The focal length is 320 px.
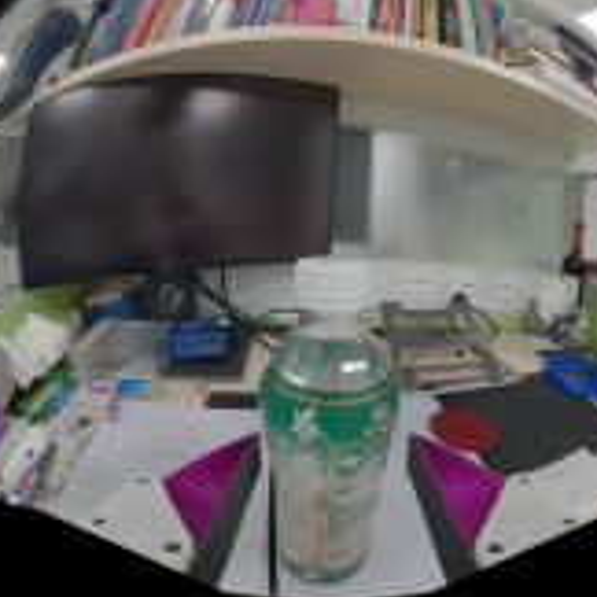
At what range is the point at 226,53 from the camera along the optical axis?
0.336 m

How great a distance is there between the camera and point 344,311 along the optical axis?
0.400ft

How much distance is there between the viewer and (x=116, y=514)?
0.071 metres

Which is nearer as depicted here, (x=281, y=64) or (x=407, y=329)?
(x=281, y=64)

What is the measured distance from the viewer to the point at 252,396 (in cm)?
41.7

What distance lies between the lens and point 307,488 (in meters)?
0.122

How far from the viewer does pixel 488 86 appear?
0.345 metres

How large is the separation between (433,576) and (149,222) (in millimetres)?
539

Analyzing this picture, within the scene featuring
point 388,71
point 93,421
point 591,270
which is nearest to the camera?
point 93,421

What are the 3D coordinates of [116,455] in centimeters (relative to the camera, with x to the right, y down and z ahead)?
(-20.1, 16.3, 27.4)

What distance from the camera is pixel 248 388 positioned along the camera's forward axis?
0.439m

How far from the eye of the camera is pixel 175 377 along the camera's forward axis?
1.471 ft

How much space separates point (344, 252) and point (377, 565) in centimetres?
54.4

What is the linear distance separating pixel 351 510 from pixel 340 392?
7.0 centimetres

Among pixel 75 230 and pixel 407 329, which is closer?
pixel 75 230

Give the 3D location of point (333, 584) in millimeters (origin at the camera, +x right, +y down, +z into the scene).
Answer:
(18, 194, 152)

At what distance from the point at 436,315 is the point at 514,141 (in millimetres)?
441

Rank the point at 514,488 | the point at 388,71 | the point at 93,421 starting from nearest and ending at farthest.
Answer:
the point at 514,488, the point at 93,421, the point at 388,71

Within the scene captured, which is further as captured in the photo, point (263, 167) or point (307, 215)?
point (307, 215)

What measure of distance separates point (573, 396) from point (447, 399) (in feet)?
0.752

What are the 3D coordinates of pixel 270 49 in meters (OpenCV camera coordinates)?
(-0.047, -0.334, 0.333)

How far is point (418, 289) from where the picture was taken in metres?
0.610

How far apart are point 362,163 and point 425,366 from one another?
0.393 meters
